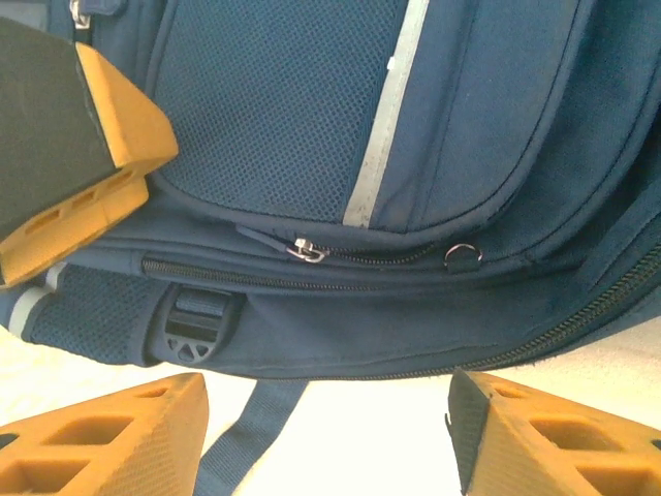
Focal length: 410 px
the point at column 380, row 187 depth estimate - 13 centimetres
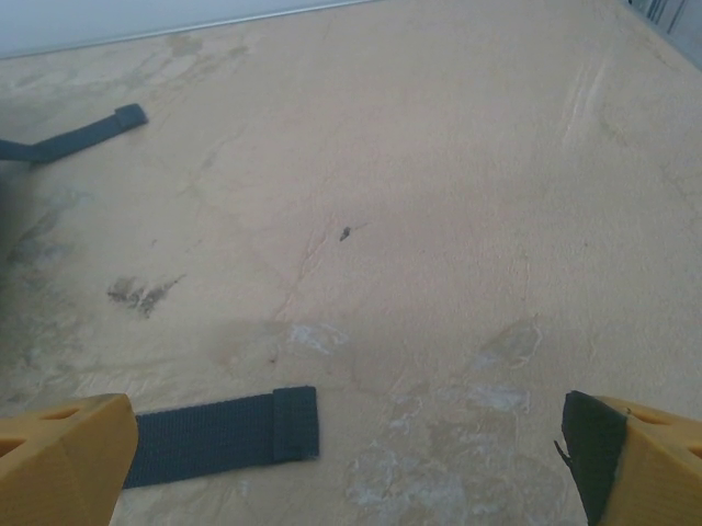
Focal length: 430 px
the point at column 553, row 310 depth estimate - 17 centimetres
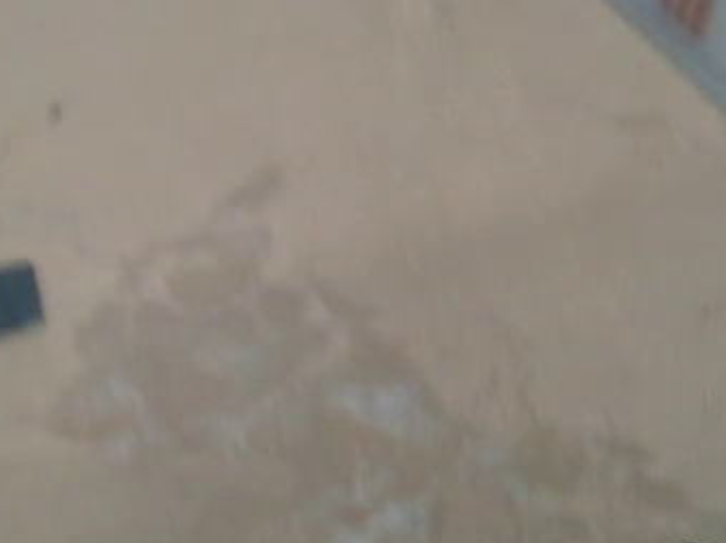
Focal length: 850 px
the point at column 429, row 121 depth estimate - 30 centimetres
